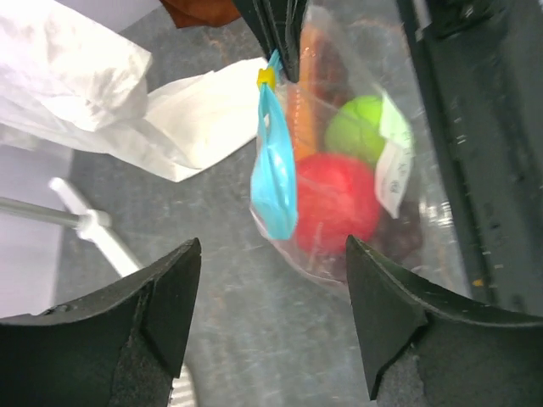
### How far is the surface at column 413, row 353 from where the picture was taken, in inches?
3.0 inches

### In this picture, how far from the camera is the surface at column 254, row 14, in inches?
6.9 inches

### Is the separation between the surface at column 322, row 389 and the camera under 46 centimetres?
yes

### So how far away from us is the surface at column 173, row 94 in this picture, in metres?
0.566 metres

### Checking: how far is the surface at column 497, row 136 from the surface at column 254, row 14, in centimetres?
28.4 centimetres

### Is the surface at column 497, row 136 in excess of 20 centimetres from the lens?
yes

